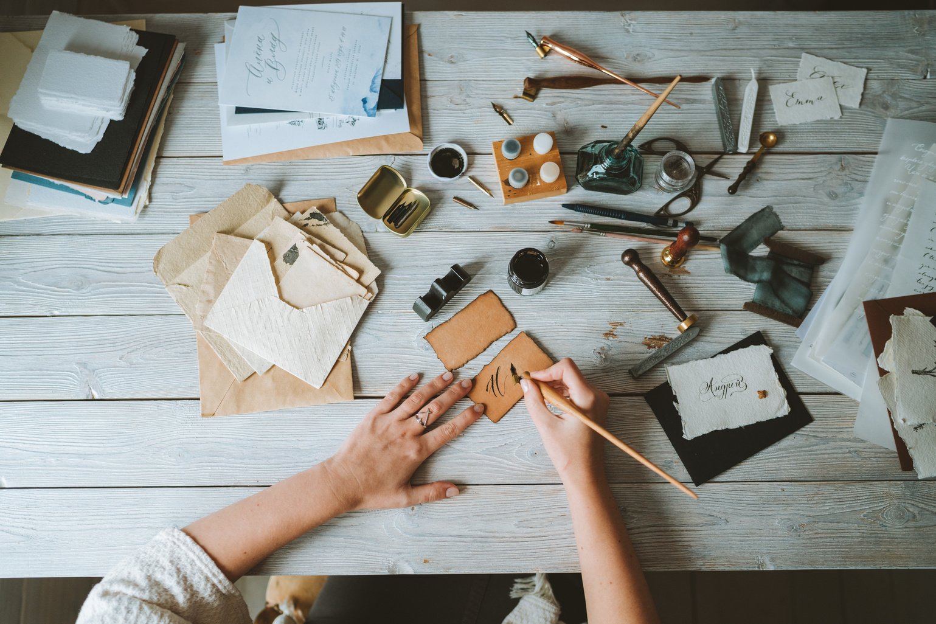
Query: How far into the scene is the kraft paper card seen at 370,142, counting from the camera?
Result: 65.8 cm
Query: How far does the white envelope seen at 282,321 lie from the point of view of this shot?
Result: 62.5 cm
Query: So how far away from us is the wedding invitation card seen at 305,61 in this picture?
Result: 66.0 cm
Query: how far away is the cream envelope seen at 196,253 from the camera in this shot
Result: 64.5 cm
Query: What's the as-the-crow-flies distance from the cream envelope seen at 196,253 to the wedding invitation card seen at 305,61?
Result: 23.4 cm
